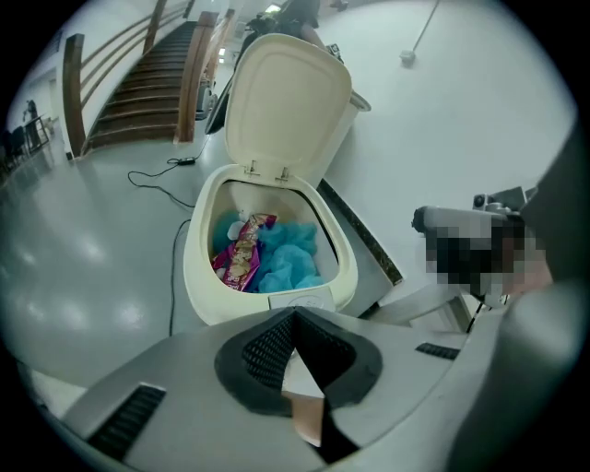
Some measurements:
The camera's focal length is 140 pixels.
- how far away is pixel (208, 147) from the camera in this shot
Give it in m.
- The depth is 1.206 m.
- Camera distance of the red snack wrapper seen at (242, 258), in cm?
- Approximately 24.7 cm.
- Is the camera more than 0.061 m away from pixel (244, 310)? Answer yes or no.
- yes
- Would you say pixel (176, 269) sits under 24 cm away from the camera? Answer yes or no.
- no
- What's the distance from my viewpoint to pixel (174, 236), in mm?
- Close to 527 mm.
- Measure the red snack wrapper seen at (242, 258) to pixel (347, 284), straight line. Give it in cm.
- Somewhere around 18.4 cm.
